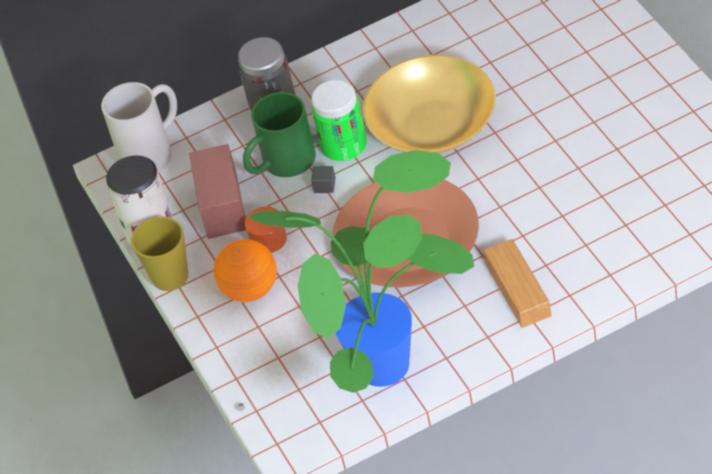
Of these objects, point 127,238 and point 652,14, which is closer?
point 127,238

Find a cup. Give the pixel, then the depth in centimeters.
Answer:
(162, 252), 295.9 centimeters

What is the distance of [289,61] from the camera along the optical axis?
11.239 ft

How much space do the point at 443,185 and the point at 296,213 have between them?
1.252ft

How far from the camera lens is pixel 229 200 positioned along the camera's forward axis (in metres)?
2.950

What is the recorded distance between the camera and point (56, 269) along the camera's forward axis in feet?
13.044

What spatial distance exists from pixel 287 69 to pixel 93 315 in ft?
3.164

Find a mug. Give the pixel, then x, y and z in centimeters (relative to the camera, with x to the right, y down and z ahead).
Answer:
(139, 121), at (-28.0, -14.9, 300.5)

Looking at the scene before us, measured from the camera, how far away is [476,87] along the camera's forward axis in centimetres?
306.7

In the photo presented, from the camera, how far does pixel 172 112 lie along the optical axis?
3094 millimetres

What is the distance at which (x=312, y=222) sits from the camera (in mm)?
2609

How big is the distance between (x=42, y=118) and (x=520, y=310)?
2.735ft

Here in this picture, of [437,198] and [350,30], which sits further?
[350,30]

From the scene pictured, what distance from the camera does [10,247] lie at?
4.025 m

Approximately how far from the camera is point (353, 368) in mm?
2631

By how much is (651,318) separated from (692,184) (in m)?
0.814

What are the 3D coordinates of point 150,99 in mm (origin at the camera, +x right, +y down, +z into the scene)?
(-271, -181, 3048)

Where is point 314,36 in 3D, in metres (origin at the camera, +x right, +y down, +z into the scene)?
(-0.062, -0.296, 3.416)

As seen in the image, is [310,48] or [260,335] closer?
[260,335]
